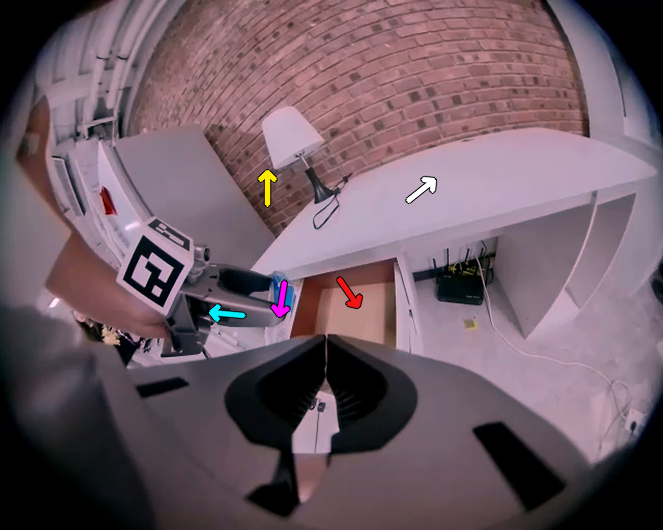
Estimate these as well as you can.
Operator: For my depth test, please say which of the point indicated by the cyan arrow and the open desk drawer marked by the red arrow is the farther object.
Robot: The open desk drawer marked by the red arrow.
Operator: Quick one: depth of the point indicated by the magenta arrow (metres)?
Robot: 0.174 m.
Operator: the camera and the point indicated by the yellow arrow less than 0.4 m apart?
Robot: Nope.
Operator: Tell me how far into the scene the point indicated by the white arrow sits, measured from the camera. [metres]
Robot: 0.266 m.
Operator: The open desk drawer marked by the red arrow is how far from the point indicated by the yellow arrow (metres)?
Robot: 0.827 m.
